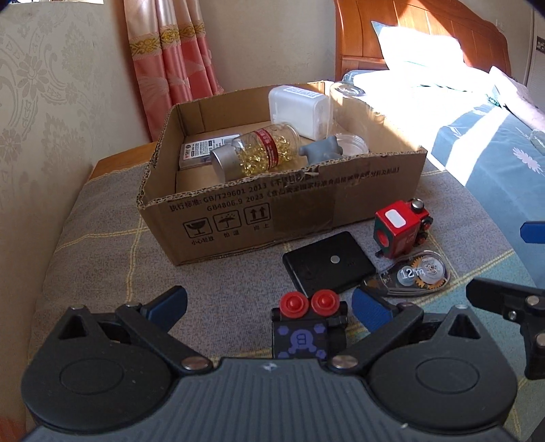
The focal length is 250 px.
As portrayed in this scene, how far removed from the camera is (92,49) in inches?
13.93

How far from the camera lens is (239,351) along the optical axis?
170mm

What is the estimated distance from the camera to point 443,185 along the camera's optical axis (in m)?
0.28

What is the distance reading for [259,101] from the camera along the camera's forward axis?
1.195 ft

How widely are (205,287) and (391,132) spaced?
243mm

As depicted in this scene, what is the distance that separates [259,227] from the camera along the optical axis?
0.21 m

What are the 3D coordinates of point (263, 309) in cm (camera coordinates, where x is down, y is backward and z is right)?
(6.4, -19.2, -0.4)

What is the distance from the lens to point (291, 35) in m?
1.07

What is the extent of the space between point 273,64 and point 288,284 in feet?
4.43

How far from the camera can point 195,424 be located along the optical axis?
0.127 feet

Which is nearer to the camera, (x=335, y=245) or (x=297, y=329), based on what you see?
(x=297, y=329)

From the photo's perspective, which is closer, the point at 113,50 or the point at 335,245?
the point at 335,245

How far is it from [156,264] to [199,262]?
0.04 m

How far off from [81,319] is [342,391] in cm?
9.2

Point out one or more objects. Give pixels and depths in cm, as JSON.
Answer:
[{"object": "capsule bottle", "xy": [259, 150], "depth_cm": 24.2}, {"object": "white block", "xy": [298, 111], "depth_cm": 30.7}, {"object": "corrugated box", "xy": [273, 211], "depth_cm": 20.1}, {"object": "black toy car", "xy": [305, 328], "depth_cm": 15.1}]

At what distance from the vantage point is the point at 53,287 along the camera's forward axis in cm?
20.3

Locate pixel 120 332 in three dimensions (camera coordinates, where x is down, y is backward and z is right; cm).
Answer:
(3.9, -7.8, -5.6)

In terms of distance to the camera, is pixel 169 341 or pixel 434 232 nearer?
pixel 169 341
